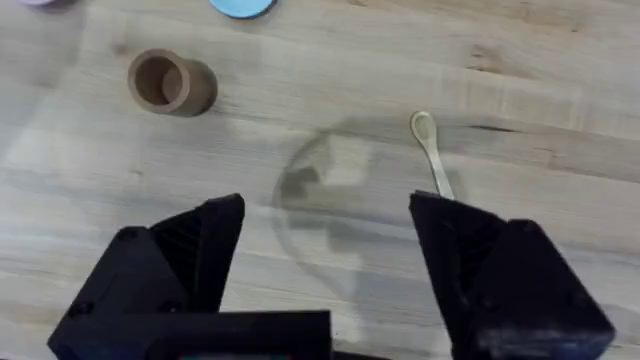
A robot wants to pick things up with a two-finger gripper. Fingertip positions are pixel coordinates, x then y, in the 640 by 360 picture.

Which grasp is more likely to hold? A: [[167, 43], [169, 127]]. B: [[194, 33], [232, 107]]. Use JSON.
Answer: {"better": "A", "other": "slips"}

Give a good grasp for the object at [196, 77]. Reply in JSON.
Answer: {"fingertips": [[163, 125], [186, 47]]}

